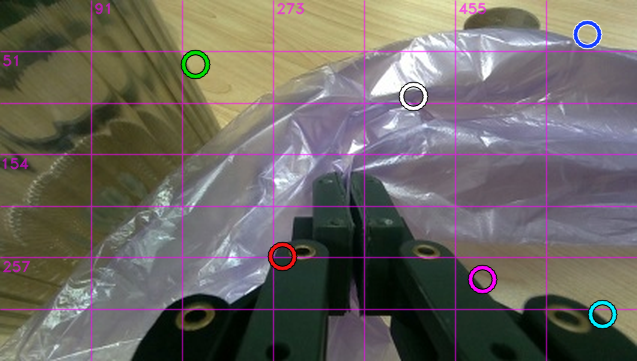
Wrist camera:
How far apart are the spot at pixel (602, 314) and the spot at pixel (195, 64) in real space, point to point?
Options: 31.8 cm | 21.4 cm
31.8 cm

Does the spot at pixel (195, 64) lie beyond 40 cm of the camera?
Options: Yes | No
No

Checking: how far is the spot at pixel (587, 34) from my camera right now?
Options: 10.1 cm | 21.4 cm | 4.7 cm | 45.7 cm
21.4 cm

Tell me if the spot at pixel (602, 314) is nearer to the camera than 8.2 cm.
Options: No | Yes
No

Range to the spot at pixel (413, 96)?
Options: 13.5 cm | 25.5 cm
13.5 cm

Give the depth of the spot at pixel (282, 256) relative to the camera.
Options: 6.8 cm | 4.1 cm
6.8 cm

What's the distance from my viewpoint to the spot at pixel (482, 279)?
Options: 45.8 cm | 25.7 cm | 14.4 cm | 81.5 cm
14.4 cm

